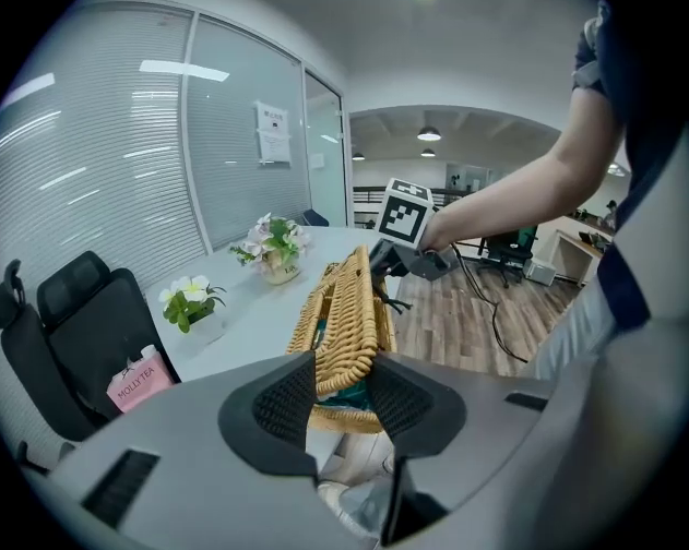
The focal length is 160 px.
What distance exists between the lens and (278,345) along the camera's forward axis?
0.293m

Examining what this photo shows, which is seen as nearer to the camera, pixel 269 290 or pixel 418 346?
pixel 269 290

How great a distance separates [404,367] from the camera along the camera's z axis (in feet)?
0.237

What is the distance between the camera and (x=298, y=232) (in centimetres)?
46.9

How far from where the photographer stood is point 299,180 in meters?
1.381

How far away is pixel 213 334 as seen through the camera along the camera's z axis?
28.6cm

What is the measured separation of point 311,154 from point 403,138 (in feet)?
9.387

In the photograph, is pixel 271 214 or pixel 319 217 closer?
pixel 271 214

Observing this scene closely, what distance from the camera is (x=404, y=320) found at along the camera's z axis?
1.302 meters

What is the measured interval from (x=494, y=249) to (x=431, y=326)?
1494 millimetres

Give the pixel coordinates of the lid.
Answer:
[346,314]

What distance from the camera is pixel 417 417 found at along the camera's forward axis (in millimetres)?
53

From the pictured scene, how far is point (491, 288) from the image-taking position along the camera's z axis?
4.934 feet

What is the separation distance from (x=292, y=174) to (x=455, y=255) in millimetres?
1491

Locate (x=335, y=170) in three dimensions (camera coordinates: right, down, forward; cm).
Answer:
(-11.6, -142.5, 201.9)

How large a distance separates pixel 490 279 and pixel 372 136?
12.463ft

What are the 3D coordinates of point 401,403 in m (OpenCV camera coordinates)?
(0.027, 0.061, 0.064)

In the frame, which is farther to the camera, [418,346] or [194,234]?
[418,346]
